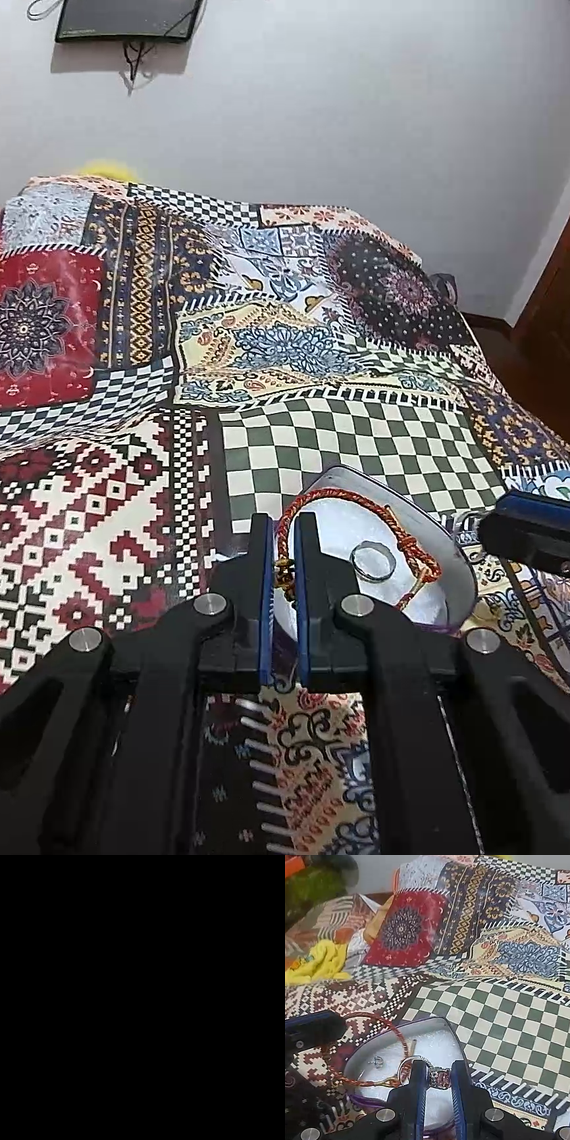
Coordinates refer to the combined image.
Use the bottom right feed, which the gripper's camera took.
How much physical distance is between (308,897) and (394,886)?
1.050 metres

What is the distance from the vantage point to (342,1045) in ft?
0.815

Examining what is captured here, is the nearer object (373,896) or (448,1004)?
(448,1004)

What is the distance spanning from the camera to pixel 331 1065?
0.765 feet

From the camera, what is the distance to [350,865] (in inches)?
57.43

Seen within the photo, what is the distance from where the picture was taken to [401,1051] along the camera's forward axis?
7.67 inches

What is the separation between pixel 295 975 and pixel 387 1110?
0.522 metres

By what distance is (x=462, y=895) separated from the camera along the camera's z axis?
0.521 meters

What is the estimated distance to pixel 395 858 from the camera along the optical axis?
1362 mm

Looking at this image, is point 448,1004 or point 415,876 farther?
point 415,876

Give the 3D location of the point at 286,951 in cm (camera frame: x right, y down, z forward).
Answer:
(-55.4, -18.7, 81.9)

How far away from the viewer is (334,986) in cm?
30.6

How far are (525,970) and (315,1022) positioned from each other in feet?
0.890

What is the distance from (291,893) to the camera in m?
1.264

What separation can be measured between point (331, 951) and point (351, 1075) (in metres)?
0.494

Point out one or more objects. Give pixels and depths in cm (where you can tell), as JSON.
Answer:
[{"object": "small stud", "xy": [377, 1061], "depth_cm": 19.3}, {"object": "box", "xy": [438, 1020], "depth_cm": 20.6}, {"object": "pink stone", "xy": [440, 1078], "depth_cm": 13.0}, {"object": "bracelet", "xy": [399, 1033]}]

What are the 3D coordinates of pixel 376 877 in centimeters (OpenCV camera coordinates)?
(-35.6, -83.5, 151.7)

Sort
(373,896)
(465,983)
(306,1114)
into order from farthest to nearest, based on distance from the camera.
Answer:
(373,896), (465,983), (306,1114)
